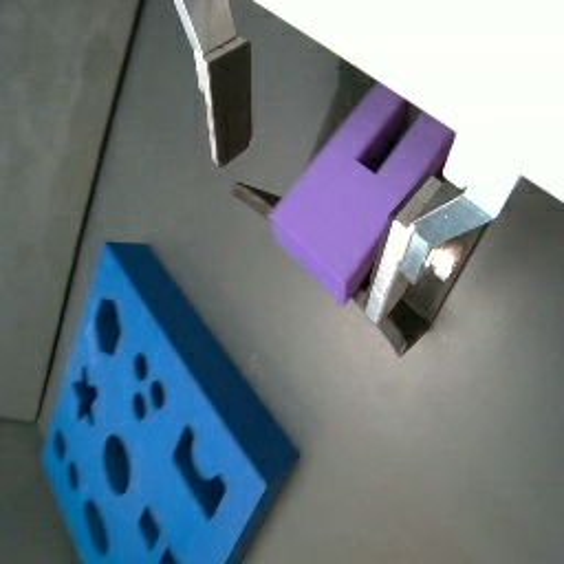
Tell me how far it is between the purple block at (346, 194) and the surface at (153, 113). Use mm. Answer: 261mm
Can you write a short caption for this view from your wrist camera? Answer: A notched purple block sits near the robot's gripper, with a blue board full of shaped cutouts on the grey surface.
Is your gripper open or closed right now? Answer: My gripper is open, with its fingers spread apart.
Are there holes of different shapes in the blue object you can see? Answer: Yes, the blue object has holes of several different shapes.
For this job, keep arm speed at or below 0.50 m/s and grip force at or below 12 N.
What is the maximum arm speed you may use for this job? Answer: 0.50 m/s
